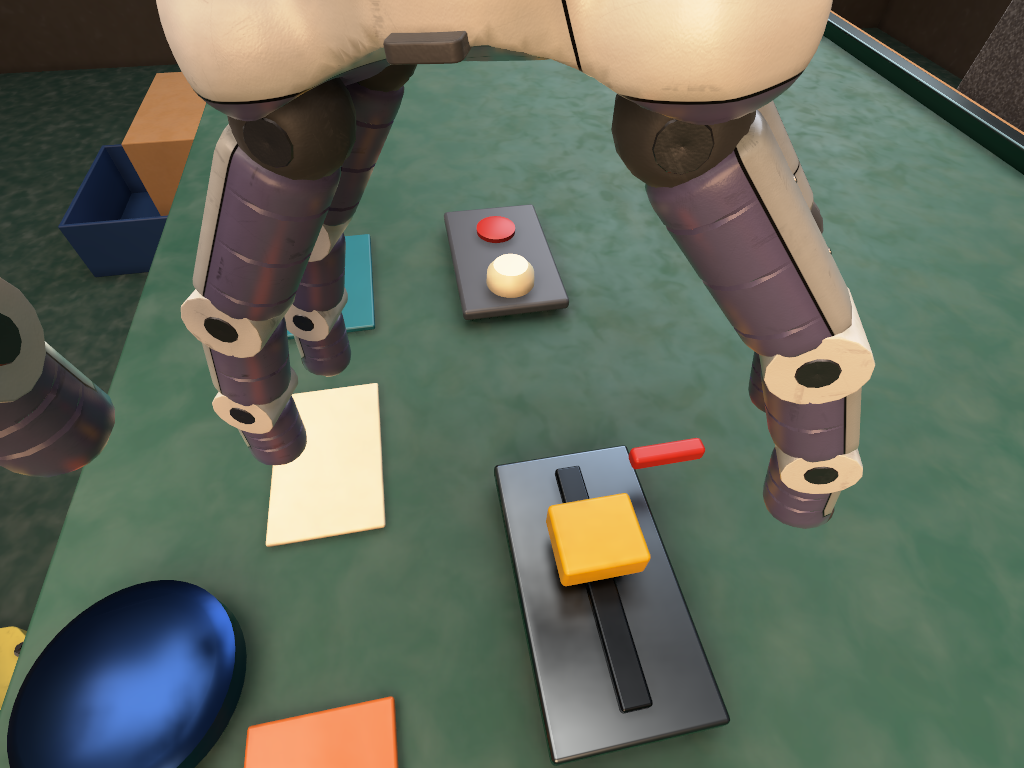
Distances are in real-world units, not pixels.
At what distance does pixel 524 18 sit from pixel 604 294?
0.449m

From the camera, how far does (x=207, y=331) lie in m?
0.188

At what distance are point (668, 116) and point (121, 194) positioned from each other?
7.403 ft

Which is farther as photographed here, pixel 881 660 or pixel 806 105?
pixel 806 105

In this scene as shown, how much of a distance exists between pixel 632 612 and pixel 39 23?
3420 millimetres

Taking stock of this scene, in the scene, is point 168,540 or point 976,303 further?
point 976,303

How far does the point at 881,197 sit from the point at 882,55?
1.301 feet

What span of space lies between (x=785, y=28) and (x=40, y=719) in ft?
1.369

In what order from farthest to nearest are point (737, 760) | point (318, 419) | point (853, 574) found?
point (318, 419) > point (853, 574) > point (737, 760)

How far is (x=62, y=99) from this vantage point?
2344 mm

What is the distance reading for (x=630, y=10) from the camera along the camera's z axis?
3.68 inches

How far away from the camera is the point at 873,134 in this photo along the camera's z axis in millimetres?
753

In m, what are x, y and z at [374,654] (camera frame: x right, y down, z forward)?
(-0.083, 0.163, 0.329)

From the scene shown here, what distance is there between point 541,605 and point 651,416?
185 mm

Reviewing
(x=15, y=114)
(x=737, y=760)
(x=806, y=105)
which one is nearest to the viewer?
(x=737, y=760)

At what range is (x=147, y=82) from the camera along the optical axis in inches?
97.02

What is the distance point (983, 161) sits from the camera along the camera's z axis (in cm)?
71.4

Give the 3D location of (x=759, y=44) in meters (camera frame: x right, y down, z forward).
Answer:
(0.042, -0.058, 0.093)

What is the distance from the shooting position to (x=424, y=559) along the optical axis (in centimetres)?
36.6

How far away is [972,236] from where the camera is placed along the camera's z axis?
0.609 meters

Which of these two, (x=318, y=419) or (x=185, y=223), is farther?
(x=185, y=223)

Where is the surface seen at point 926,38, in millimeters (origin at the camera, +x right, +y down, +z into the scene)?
(2147, -1789, 2822)

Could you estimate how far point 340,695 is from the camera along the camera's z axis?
0.315 meters
